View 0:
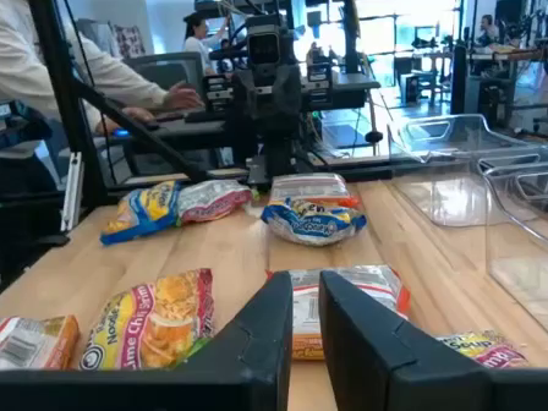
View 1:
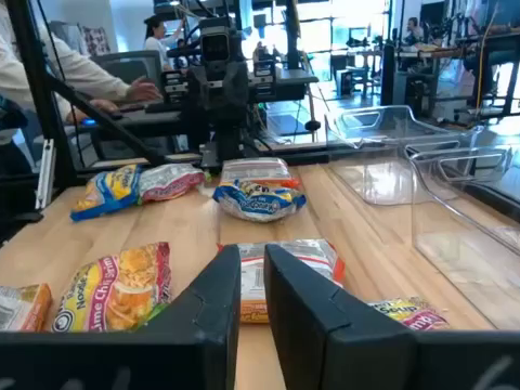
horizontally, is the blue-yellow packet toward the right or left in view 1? left
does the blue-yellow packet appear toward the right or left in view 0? left
